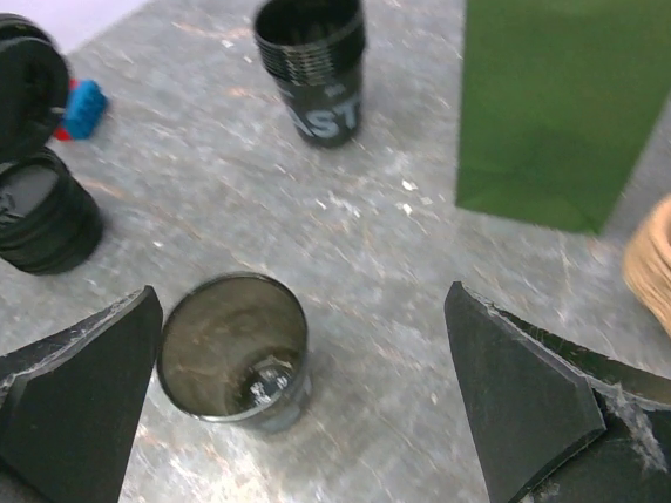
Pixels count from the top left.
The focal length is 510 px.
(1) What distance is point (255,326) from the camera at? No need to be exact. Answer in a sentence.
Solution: I'd estimate 33 centimetres.
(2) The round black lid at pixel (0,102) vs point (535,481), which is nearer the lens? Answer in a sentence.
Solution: The closer one is point (535,481).
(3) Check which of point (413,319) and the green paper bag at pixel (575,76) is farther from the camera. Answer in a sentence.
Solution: My answer is point (413,319).
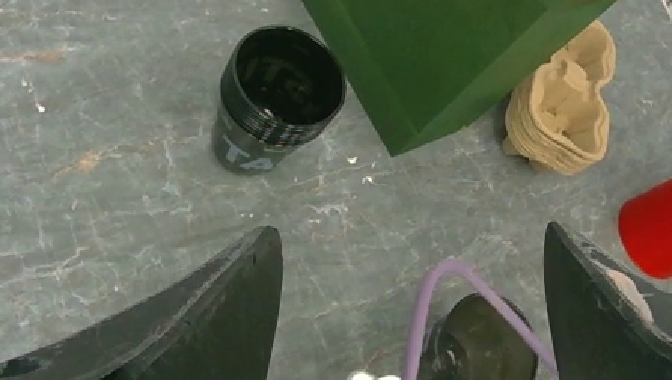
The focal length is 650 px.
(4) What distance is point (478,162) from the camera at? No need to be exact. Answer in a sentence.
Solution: I'd estimate 69 centimetres.
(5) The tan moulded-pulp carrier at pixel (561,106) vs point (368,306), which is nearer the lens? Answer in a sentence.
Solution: The closer one is point (368,306).
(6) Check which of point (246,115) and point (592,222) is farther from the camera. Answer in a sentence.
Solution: My answer is point (592,222).
